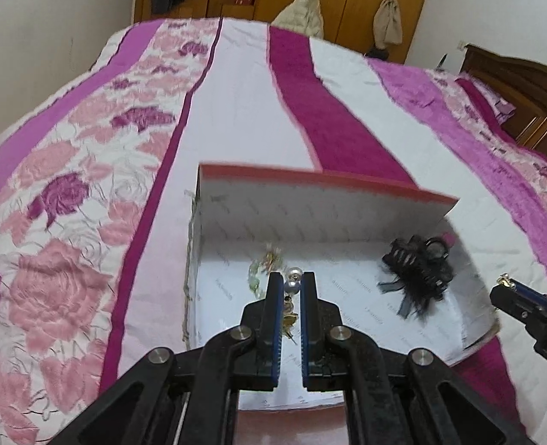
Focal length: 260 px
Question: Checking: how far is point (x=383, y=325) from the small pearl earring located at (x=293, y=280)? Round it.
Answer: 0.14 metres

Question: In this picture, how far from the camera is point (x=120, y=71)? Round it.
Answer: 0.59 metres

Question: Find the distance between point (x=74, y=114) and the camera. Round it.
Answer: 0.38 metres

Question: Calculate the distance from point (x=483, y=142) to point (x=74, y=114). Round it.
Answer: 1.33 metres

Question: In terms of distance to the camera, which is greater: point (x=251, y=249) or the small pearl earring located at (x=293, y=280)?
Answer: Point (x=251, y=249)

